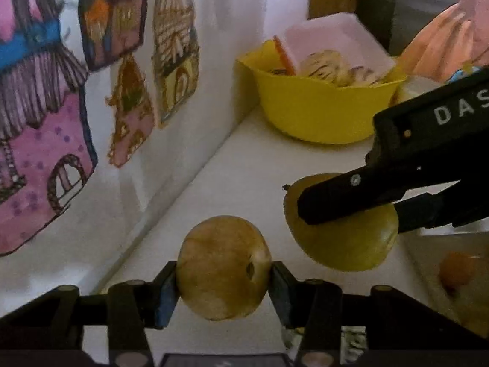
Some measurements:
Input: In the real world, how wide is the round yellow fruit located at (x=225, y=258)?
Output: 40 mm
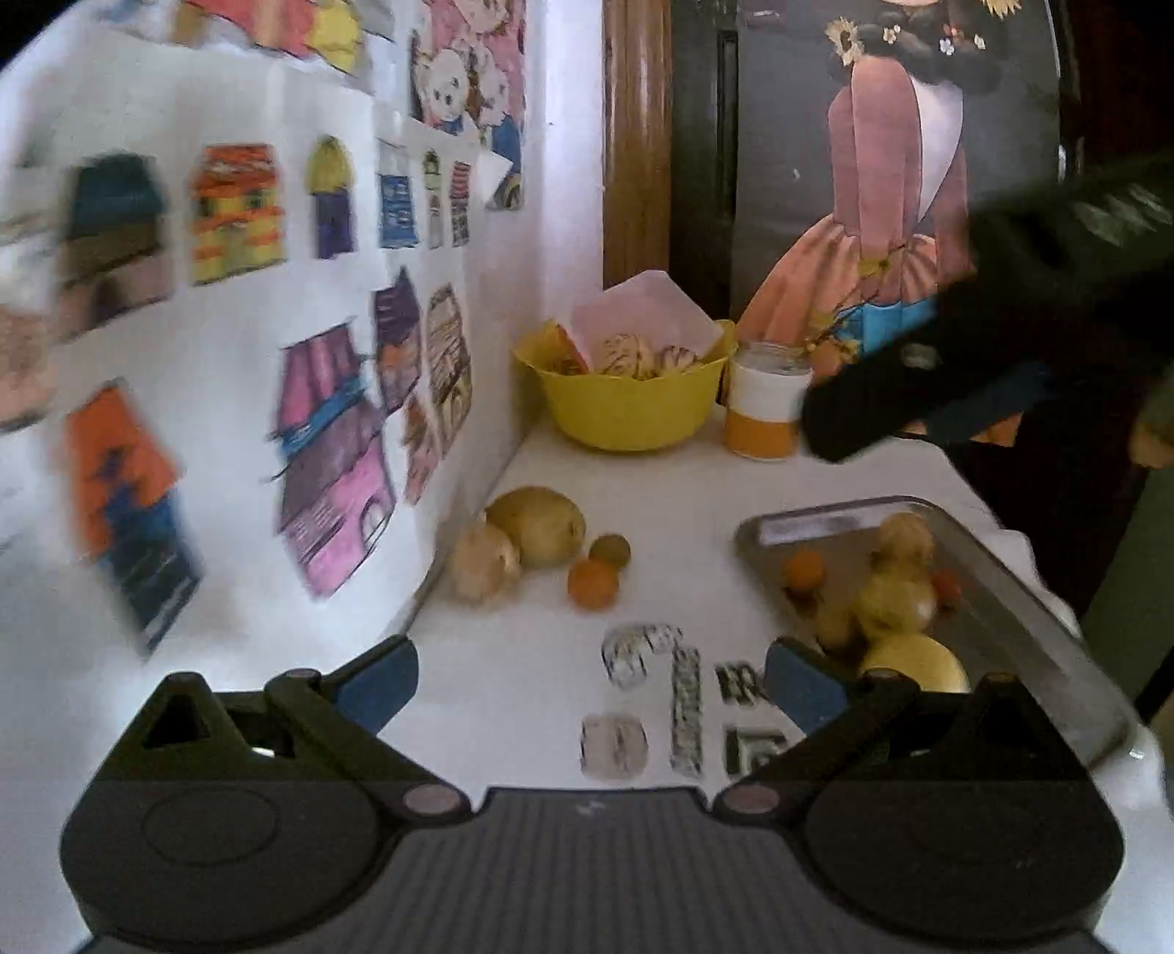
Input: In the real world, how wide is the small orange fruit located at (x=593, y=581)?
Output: 32 mm
